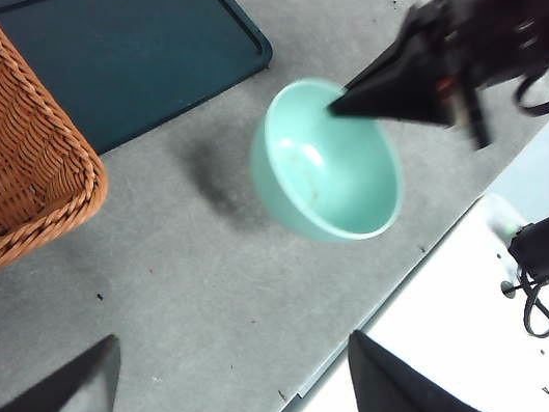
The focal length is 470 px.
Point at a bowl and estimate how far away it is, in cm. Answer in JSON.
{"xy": [326, 174], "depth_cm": 40.8}
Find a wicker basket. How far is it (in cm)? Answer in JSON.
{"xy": [31, 174], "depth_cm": 34.4}
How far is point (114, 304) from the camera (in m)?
0.348
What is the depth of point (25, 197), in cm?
34.5
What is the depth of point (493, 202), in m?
0.547
